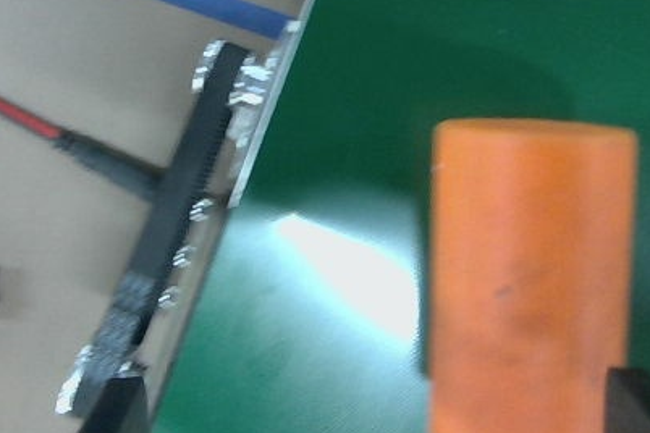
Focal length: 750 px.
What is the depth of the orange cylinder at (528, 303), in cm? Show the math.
Actual span ≈ 4.8 cm
Opposite edges: (431, 299), (628, 309)
Span in pixels = √((628 − 431)² + (309 − 299)²) = 197 px
Distance from the camera = focal length × actual span / span in pixels = 750 × 4.8 / 197 = 18.3 cm
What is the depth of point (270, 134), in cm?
20.6
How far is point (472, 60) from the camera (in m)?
0.20
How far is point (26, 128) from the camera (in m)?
0.29
